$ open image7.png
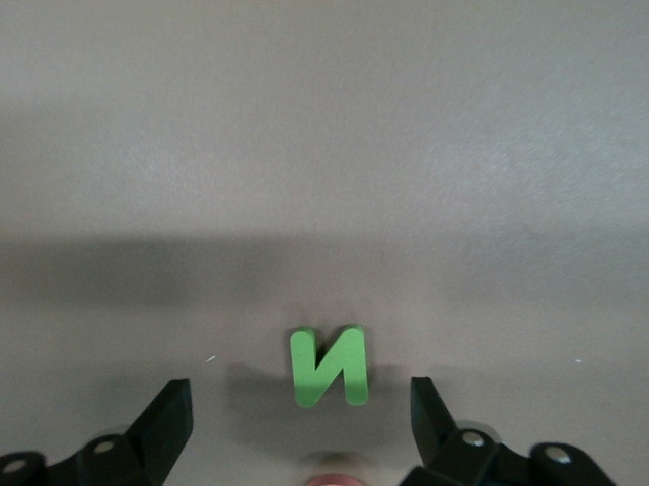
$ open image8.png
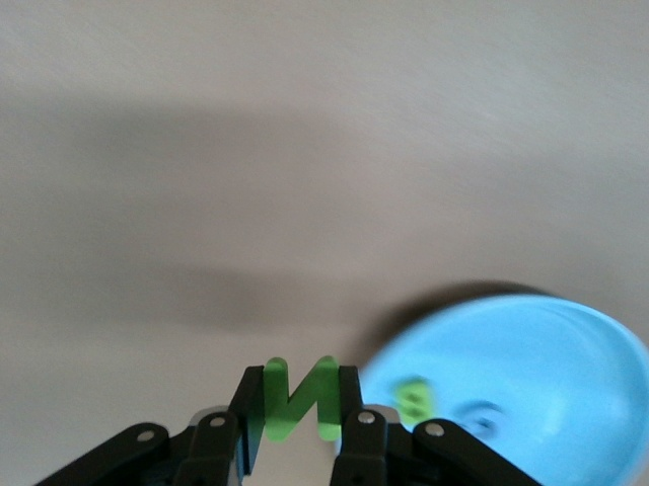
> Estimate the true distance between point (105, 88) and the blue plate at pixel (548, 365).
30.6 cm
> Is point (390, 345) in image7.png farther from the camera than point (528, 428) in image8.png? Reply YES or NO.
NO
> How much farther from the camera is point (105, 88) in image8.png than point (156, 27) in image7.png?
3.2 cm
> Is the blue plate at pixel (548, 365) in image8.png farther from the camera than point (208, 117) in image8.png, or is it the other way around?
The blue plate at pixel (548, 365) in image8.png
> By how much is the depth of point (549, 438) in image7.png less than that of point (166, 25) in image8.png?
2.8 cm
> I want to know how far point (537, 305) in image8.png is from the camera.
22.7 cm
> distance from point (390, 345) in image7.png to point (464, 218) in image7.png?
6.1 cm
